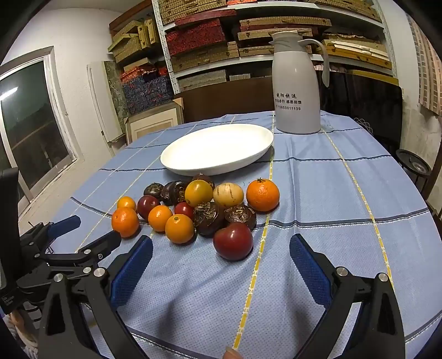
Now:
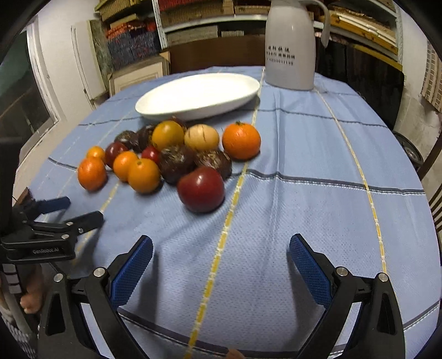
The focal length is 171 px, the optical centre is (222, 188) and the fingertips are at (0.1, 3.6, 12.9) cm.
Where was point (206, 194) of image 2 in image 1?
[238, 245]
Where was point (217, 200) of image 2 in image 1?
[247, 249]
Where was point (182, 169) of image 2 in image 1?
[215, 224]
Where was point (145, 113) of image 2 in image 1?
[171, 168]
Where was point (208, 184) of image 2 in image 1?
[239, 237]
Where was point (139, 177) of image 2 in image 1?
[176, 230]
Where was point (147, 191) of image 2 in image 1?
[182, 242]
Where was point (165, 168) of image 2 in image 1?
[200, 222]
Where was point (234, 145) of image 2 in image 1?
[258, 201]
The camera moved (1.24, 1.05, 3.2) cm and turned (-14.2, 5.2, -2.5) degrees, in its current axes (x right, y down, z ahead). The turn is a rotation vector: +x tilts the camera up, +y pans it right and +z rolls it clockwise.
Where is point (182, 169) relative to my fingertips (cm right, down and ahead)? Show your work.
Match in image 1: (215, 224)
Lens distortion: small
Without the rotation = (215, 224) rotated by (14.2, -5.2, 2.5) degrees = (199, 181)
Parallax in x = 199 − 182 = 17 px
Pixels from centre = 199 − 222 = -23 px
Depth = (focal length × move right − pixels from centre × move ahead) ÷ parallax = (171 × 1.24 − (-23) × 3.2) ÷ 17 = (212.04 − (-73.6)) ÷ 17 = 285.64 ÷ 17 = 16.8 cm
Right of the camera = (x − centre x) × depth ÷ focal length = (182 − 222) × 16.8 ÷ 171 = -3.9 cm
Down from the camera = (y − centre y) × depth ÷ focal length = (169 − 188) × 16.8 ÷ 171 = -1.9 cm
From the fingertips = (right, down, depth) − fingertips = (-3.9, -1.9, 16.8) − (0.1, 3.6, 12.9) = (-4.0, -5.5, 3.9) cm
Between the fingers? no
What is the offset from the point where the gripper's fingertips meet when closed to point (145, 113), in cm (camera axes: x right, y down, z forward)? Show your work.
Match in image 1: (171, 168)
Lens distortion: too large to triangulate
Depth ≈ 23.9 cm
Right of the camera ≈ -12.5 cm
Down from the camera ≈ -12.2 cm
From the fingertips = (right, down, depth) − fingertips = (-12.5, -12.2, 23.9) − (0.1, 3.6, 12.9) = (-12.6, -15.8, 11.0) cm
Between the fingers? no
